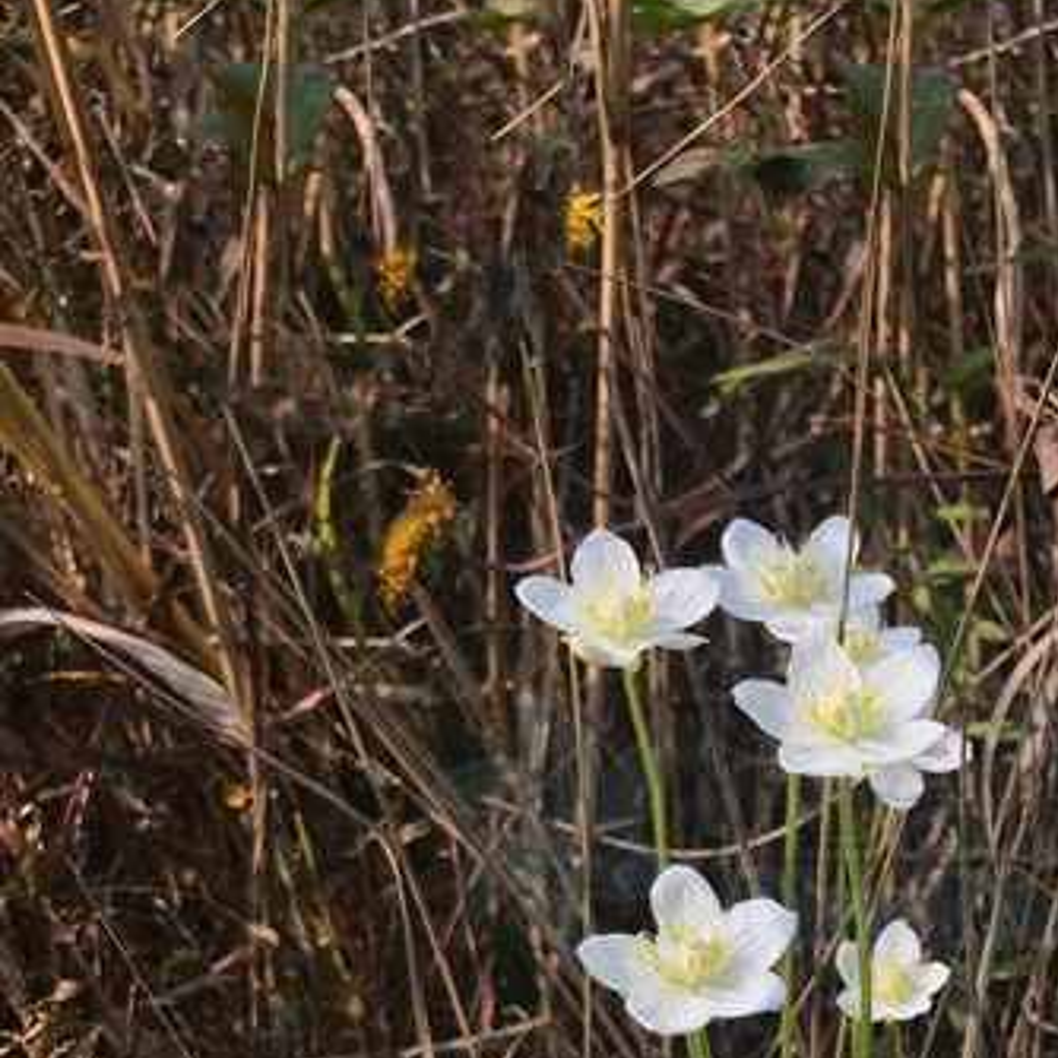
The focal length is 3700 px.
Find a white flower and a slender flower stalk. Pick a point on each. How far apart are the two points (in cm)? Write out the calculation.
White flower: pixel (856, 717), depth: about 48.0 cm
Slender flower stalk: pixel (647, 764), depth: about 47.4 cm
Difference across the image: about 2.8 cm
Depth difference = 48.0 - 47.4 = 0.6 cm
Total distance = sqrt(difference across the image^2 + depth difference^2) = sqrt(2.8^2 + 0.6^2) = 2.9 cm
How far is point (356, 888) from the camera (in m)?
0.614
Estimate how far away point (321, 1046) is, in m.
0.609
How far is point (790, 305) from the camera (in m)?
0.659
